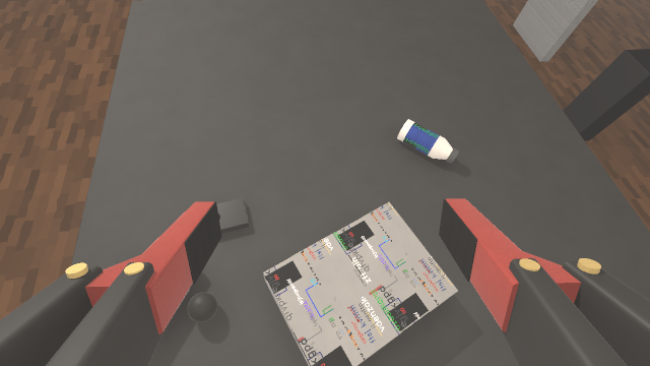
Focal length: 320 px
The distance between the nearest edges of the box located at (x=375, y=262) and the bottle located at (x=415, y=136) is 174 millimeters.
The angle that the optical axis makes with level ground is 59°.
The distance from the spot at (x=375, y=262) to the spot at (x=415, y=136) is 297 millimeters.
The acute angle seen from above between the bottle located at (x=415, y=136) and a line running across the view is 34°.
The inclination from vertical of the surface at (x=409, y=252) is 90°.
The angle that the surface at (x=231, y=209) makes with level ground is 0°.
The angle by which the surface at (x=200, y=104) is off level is 0°.
